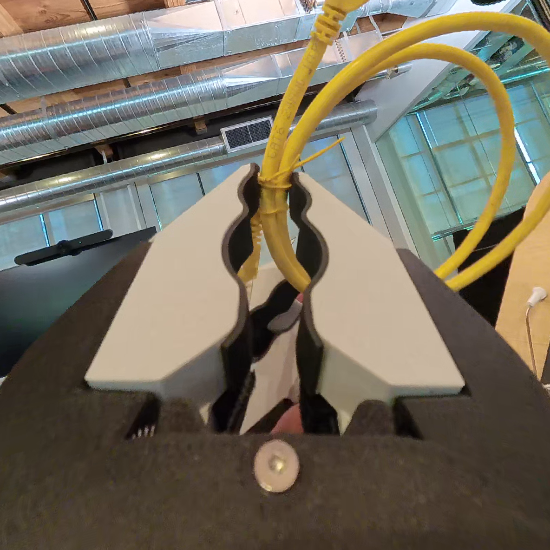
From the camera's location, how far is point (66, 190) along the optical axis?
14.545 feet

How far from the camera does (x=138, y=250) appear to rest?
0.303 feet

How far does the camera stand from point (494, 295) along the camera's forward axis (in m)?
1.202

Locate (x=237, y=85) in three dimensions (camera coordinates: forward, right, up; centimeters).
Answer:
(321.5, -35.8, 178.4)

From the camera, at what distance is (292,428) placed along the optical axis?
0.596ft

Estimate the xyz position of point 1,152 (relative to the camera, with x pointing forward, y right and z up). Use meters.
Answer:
(3.150, -2.421, 1.109)

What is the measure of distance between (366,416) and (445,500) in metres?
0.014

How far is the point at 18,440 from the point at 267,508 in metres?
0.038

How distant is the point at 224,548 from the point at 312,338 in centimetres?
3.5

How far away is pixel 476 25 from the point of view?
11.7cm

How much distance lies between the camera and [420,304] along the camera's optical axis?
8.1 centimetres

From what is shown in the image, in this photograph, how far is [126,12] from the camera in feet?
9.193

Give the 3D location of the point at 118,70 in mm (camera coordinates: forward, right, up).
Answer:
(2591, -1190, 1558)

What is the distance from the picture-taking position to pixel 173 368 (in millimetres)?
70

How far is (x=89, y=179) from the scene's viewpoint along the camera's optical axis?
4.413m
